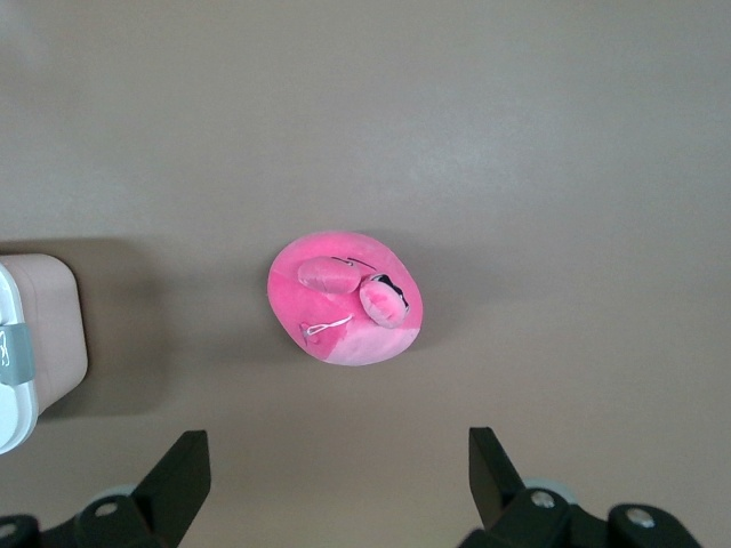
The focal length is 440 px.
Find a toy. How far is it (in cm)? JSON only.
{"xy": [344, 296], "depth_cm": 43.7}
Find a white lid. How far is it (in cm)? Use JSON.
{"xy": [18, 400], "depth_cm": 42.8}
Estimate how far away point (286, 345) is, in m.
0.609
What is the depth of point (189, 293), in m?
0.602
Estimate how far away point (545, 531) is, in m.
0.094
